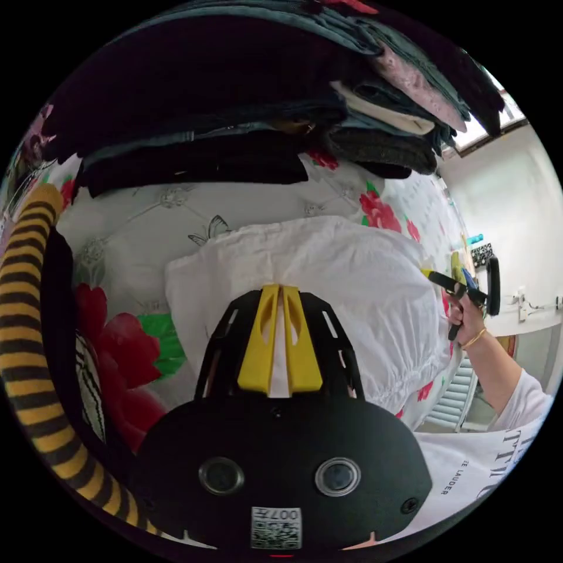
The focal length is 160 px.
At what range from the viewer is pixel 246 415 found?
4.5cm

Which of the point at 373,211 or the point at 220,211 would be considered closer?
the point at 220,211

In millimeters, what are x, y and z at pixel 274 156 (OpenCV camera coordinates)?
(-13, -198, 207)

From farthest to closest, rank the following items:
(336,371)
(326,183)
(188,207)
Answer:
1. (326,183)
2. (188,207)
3. (336,371)

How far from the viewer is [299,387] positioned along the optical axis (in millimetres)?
60

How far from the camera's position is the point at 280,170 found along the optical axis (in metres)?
0.22

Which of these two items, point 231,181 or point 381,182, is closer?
point 231,181

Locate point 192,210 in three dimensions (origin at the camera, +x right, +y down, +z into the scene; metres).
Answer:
(-0.115, -0.095, 0.176)

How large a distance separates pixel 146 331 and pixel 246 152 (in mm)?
262

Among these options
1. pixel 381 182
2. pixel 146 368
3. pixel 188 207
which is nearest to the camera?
pixel 146 368

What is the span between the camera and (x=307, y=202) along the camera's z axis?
0.810 ft

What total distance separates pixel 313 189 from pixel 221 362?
294mm

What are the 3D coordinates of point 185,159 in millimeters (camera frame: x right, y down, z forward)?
(-132, -171, 159)

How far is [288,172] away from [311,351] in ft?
0.85

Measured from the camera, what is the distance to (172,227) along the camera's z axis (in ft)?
0.54

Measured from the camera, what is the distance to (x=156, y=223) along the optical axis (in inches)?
6.18

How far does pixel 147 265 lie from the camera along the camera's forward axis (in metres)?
0.15

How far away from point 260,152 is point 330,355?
268mm

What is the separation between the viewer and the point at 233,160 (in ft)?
0.61

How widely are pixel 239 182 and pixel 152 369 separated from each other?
264 mm

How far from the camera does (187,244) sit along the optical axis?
169 mm

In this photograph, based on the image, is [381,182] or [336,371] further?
[381,182]

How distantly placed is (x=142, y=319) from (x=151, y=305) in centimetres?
1.9
